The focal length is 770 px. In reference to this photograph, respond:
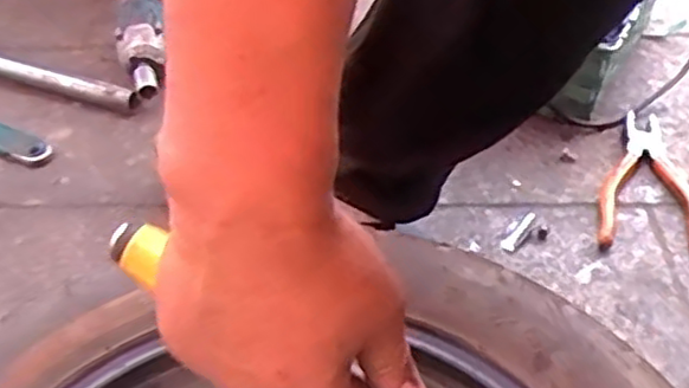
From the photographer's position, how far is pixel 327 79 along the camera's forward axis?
284 mm

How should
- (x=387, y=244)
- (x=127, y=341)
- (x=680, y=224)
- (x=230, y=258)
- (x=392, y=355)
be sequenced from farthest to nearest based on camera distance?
(x=680, y=224)
(x=387, y=244)
(x=127, y=341)
(x=392, y=355)
(x=230, y=258)

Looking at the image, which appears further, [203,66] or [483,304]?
[483,304]

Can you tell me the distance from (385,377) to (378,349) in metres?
0.021

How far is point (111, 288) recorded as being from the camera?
1.485 feet

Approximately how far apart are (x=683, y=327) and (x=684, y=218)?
0.123 metres

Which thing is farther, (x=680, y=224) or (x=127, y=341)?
(x=680, y=224)

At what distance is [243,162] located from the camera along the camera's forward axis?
0.906 ft

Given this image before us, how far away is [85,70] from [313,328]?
697 mm

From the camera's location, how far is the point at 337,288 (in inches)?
12.14

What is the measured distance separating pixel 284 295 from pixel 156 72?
591 mm

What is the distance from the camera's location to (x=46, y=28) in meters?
0.989

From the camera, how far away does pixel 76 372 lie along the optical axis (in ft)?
1.363

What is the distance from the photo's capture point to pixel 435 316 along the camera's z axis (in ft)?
1.419

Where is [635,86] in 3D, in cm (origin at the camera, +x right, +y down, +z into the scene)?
(30.9, -11.4, 83.3)

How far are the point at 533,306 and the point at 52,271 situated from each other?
16.39 inches

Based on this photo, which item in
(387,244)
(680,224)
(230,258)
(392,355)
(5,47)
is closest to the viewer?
(230,258)

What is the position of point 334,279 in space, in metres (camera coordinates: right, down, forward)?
(-0.004, 0.034, 0.306)

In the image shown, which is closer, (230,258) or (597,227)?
(230,258)

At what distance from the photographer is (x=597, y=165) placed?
0.737 m

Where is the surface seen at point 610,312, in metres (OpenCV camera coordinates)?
(0.203, 0.091, 0.594)

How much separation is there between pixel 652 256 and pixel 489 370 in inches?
11.46

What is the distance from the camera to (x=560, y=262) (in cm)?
63.8
